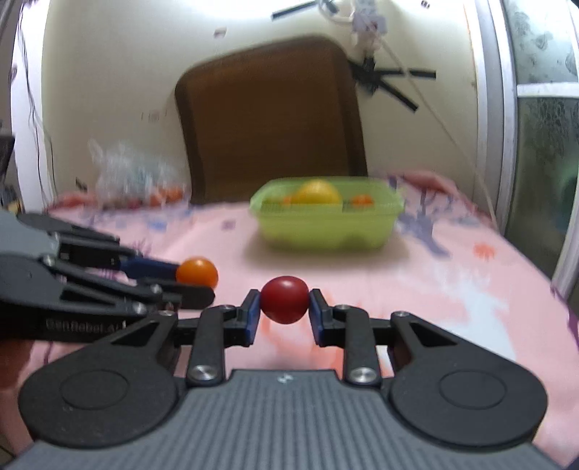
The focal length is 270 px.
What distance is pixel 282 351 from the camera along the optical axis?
0.170 meters

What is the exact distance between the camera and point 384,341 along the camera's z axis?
0.288 feet

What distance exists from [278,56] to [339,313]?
1.769 ft

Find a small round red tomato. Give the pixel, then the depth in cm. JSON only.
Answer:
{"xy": [284, 299], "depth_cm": 12.9}

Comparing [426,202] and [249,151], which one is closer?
[426,202]

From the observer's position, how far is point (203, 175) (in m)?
0.607

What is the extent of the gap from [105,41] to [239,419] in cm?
92.3

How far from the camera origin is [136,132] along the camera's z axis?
24.06 inches

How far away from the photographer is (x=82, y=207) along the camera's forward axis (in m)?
0.643

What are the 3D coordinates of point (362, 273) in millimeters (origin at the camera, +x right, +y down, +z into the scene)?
(77, 41, 249)

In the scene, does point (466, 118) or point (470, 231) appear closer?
point (470, 231)

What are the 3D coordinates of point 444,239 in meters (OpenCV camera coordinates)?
(0.206, 0.010, 0.298)

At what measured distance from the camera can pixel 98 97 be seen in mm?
590

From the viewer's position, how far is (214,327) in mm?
81

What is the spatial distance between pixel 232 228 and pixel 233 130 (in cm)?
26.7

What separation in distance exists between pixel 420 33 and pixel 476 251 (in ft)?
1.553

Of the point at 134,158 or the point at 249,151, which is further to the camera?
the point at 134,158

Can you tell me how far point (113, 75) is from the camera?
1.831 ft
